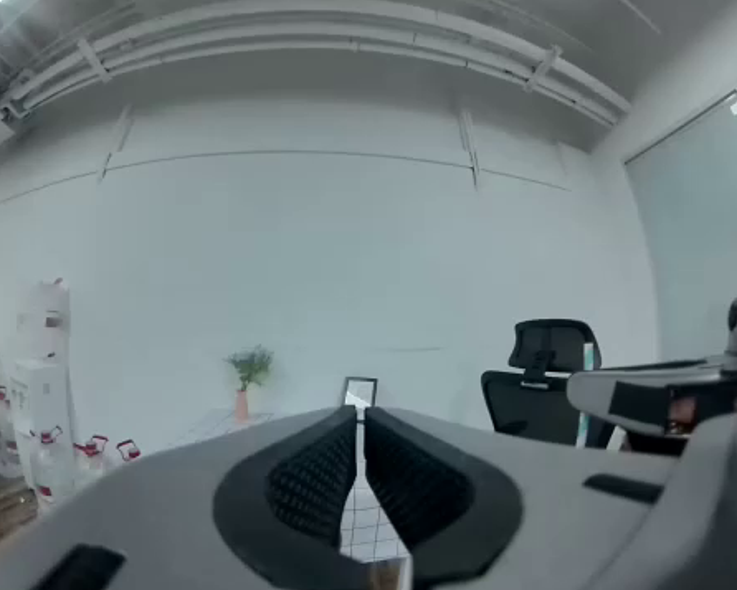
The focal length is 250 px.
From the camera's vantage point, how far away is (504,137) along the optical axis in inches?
62.85

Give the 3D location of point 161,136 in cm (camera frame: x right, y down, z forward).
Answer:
(-145.1, -110.4, 124.0)

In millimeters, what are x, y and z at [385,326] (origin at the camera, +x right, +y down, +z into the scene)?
(88, 160, 1260)

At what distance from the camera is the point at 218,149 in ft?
4.196

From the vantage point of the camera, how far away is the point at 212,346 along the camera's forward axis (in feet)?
3.705

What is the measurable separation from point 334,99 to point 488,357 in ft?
6.341

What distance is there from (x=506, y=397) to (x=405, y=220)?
3.305 ft

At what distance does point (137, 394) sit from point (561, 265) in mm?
2737

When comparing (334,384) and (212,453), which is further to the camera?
(334,384)

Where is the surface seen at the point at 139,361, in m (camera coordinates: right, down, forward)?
(-1.247, 0.378, 1.054)

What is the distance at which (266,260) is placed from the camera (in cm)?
122.6

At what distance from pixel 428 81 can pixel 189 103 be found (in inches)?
73.44

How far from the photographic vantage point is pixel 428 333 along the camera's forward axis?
1.285 m

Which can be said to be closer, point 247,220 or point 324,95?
point 247,220

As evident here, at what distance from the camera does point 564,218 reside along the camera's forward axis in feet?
5.096

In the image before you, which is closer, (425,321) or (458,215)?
(425,321)

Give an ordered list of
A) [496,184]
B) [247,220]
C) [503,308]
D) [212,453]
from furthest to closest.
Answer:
[496,184] > [503,308] > [247,220] > [212,453]

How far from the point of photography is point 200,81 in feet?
4.398

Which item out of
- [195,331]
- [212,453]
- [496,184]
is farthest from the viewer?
[496,184]

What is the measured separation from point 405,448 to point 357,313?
46.22 inches

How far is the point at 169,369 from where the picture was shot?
107.7cm

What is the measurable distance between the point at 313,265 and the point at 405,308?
52.7 centimetres

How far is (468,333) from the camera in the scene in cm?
131.5
